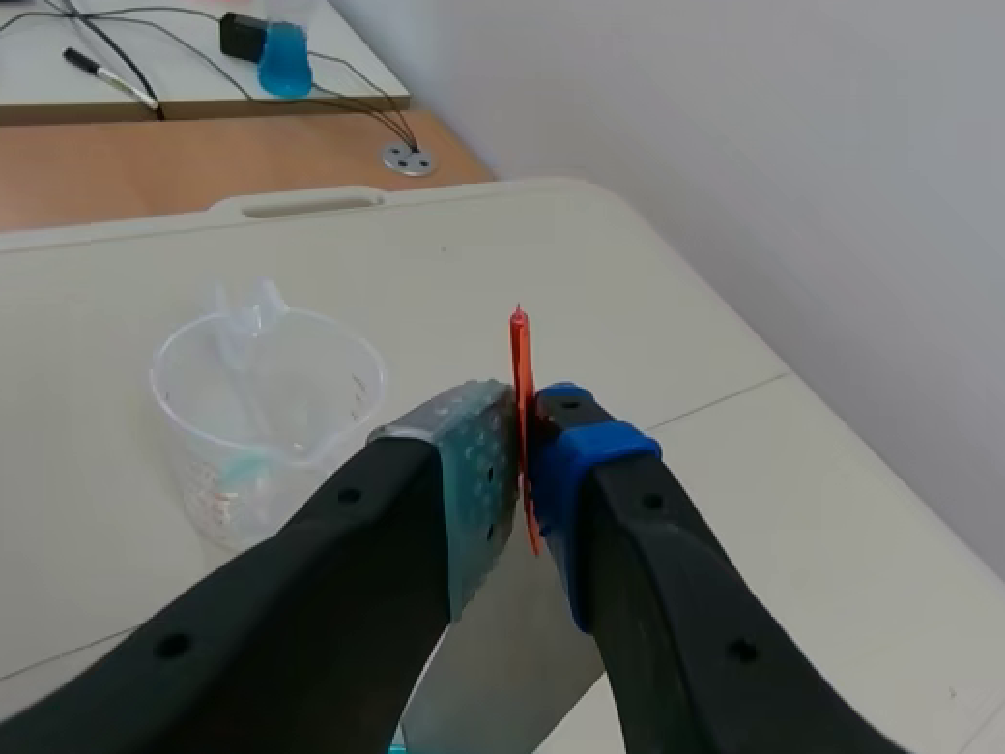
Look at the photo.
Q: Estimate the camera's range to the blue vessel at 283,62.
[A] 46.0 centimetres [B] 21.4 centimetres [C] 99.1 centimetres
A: C
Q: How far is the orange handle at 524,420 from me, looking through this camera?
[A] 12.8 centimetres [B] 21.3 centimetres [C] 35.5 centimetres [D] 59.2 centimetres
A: A
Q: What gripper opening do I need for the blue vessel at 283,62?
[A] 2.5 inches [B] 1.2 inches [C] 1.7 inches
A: A
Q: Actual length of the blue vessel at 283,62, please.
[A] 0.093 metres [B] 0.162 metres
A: A
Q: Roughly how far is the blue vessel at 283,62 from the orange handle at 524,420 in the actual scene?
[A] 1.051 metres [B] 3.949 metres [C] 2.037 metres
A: A
